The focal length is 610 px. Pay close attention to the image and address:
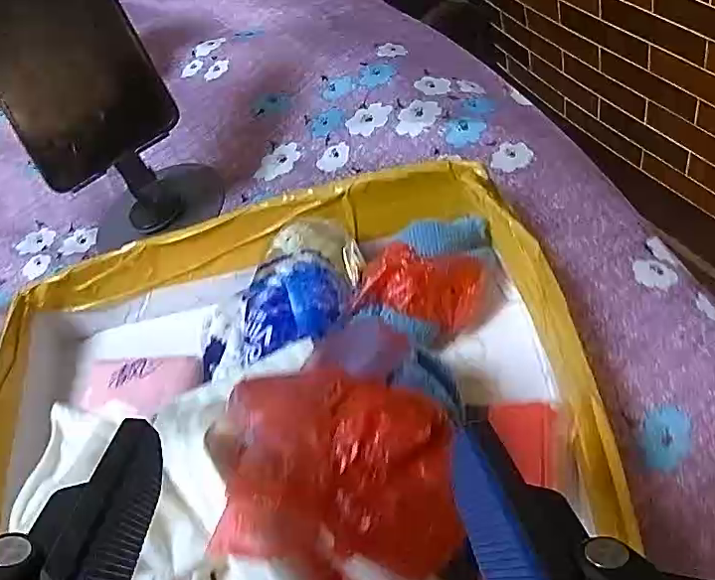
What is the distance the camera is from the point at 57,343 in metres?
0.279

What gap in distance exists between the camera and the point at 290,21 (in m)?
0.397

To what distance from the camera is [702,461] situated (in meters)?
0.181

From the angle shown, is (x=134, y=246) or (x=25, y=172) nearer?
(x=134, y=246)

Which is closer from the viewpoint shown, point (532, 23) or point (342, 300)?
point (342, 300)

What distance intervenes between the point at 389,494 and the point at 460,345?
102 mm

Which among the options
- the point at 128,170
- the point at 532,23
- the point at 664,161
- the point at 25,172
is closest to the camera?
the point at 128,170

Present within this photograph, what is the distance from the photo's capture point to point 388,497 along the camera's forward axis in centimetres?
14.2

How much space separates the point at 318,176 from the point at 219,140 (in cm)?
8.0

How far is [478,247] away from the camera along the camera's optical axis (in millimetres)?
234

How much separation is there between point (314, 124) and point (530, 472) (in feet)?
0.770

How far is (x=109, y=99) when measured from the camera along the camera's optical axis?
270 mm

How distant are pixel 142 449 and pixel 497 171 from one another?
21.8 centimetres

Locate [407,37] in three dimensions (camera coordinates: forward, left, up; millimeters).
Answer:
(366, -34, 160)

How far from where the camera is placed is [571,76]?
1.021m

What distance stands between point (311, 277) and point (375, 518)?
10.6cm

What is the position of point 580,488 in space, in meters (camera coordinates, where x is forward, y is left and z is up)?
(0.172, -0.069, -0.060)

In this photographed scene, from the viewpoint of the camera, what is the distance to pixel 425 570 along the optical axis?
0.469ft

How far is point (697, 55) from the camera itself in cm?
72.2

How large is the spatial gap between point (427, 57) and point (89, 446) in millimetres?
282

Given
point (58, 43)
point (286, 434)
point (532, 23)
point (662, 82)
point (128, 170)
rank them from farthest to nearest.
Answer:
point (532, 23)
point (662, 82)
point (128, 170)
point (58, 43)
point (286, 434)

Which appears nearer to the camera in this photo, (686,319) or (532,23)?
(686,319)

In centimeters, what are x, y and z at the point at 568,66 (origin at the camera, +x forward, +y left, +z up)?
(100.9, -38.8, 39.9)
